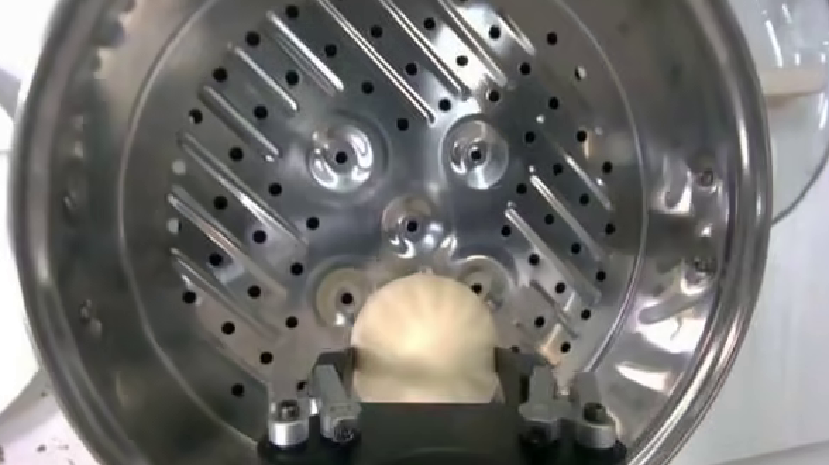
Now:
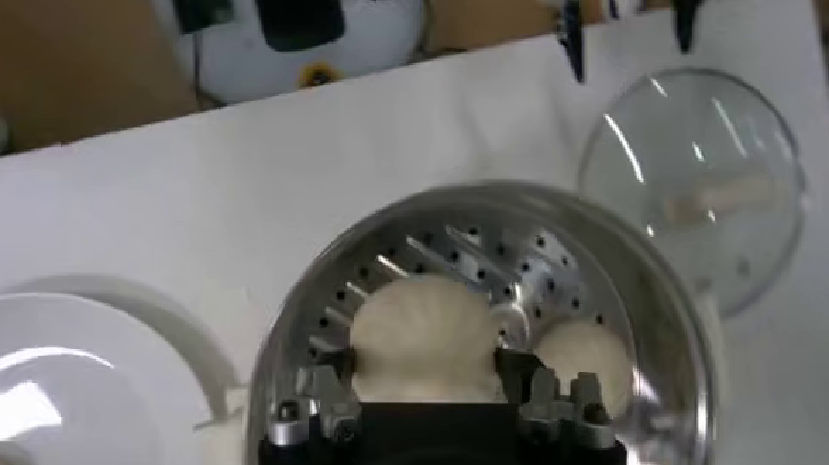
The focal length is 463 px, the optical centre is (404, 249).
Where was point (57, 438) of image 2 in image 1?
out of view
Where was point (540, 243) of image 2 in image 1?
[550, 37]
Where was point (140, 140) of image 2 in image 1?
out of view
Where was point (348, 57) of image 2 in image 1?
out of view
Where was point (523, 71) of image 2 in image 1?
out of view
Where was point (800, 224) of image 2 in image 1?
[825, 152]
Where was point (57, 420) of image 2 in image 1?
out of view
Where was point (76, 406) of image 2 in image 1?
out of view
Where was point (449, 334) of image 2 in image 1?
moved
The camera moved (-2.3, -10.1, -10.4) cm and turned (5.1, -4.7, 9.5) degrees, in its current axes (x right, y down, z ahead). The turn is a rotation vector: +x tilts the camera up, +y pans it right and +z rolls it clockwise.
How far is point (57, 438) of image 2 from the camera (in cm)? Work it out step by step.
In image 1: out of view, so can't triangulate
Estimated depth ≈ 43.6 cm
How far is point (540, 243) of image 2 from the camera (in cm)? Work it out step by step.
In image 1: (550, 37)
Lens distortion: small
Without the rotation = (550, 37) rotated by (-5.1, 4.7, -9.5) degrees = (553, 56)
Disparity in y = 56 - 243 = -187 px
Pixels from centre = 56 - 249 = -193 px
Depth = (focal length * move down - pixels from centre * move ahead) / disparity = (463 * (-10.1) - (-193) * (-10.4)) / (-187) = (-4676.3 - 2007.2) / (-187) = -6683.5 / (-187) = 35.7 cm
